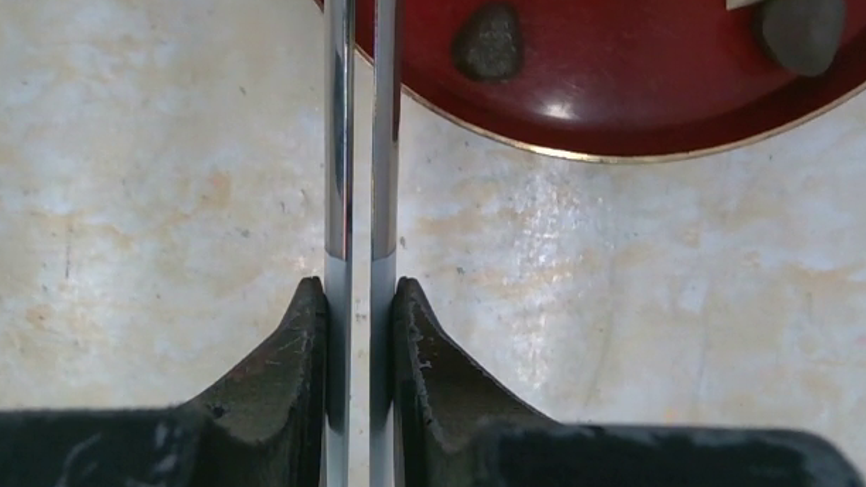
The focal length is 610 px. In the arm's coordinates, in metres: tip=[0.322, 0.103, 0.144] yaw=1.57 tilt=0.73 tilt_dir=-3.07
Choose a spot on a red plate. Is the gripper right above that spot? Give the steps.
Red plate: pixel (647, 82)
Spot straight below the gripper: (391, 212)
Gap right in the picture ≈ 0.109 m
Gap up in the picture ≈ 0.057 m
Picture right, in the arm's axes = (cos(yaw), sin(yaw)) = (cos(1.57), sin(1.57)) = (0.001, 1.000)
Picture up, in the arm's axes = (-sin(yaw), cos(yaw)) = (-1.000, 0.001)
Move = gap right · picture right + gap up · picture up = 0.109 · (0.001, 1.000) + 0.057 · (-1.000, 0.001) = (-0.057, 0.109) m
Target = tip + move = (0.322, 0.103) + (-0.057, 0.109) = (0.265, 0.212) m
Length of the move = √((-0.057)² + 0.109²) = 0.123 m
Lined up (within 0.02 m)? 0.123 ≥ 0.02, so no
